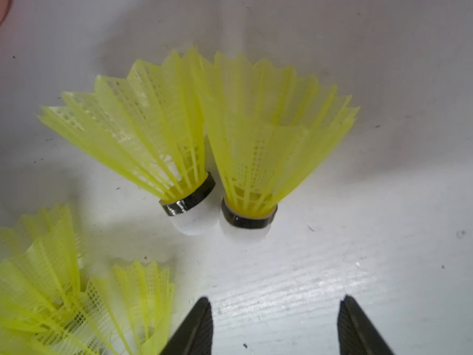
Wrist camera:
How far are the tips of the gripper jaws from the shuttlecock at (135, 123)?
~8.5 cm
